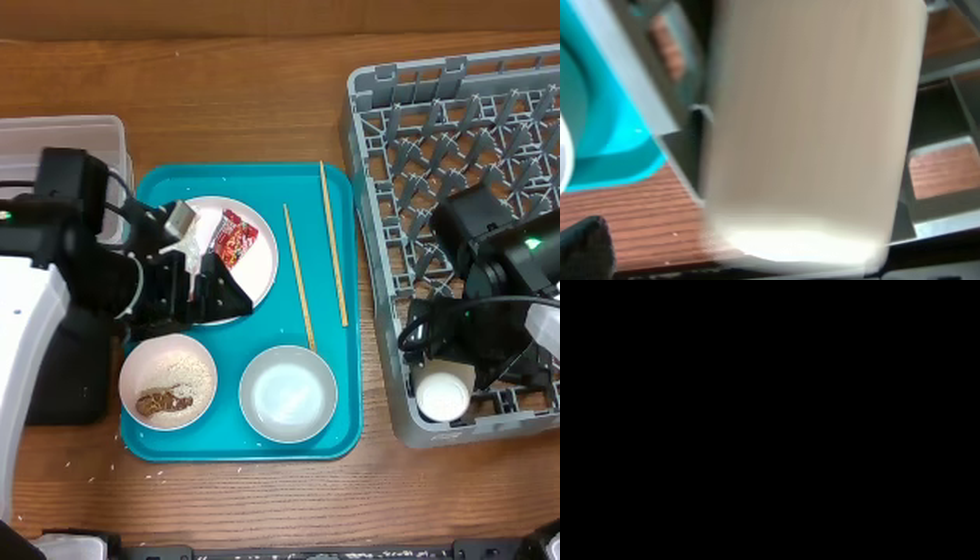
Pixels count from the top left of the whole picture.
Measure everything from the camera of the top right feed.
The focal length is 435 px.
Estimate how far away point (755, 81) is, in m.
0.127
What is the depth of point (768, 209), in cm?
11.5
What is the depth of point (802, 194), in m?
0.116
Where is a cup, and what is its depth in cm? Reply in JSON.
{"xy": [813, 99], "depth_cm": 12.2}
